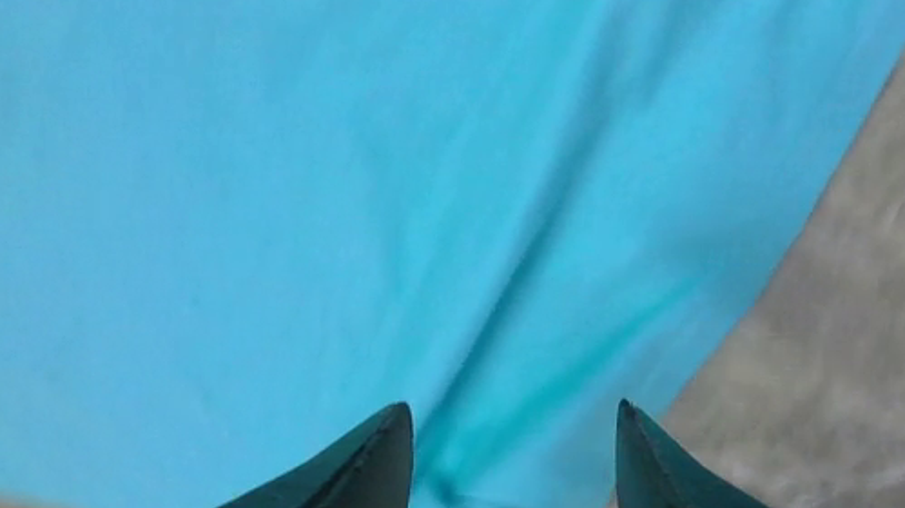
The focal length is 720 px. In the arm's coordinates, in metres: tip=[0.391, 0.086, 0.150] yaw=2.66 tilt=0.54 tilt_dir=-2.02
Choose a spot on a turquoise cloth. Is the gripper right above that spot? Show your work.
Turquoise cloth: at (298, 164)
Spot straight below the gripper: (532, 264)
Gap right in the image ≈ -0.088 m
Gap up in the image ≈ 0.039 m
Image right, in the arm's axes = (cos(yaw), sin(yaw)) = (cos(2.66), sin(2.66)) = (-0.886, 0.463)
Image up, in the arm's axes = (-sin(yaw), cos(yaw)) = (-0.463, -0.886)
Move = gap right × image right + gap up × image up = -0.088 × (-0.886, 0.463) + 0.039 × (-0.463, -0.886) = (0.060, -0.075) m
Goal = tip + move = (0.391, 0.086) + (0.060, -0.075) = (0.451, 0.011) m
Distance to move = √(0.060² + (-0.075)²) = 0.096 m
Lined up (within 0.02 m)? 0.096 ≥ 0.02, so no
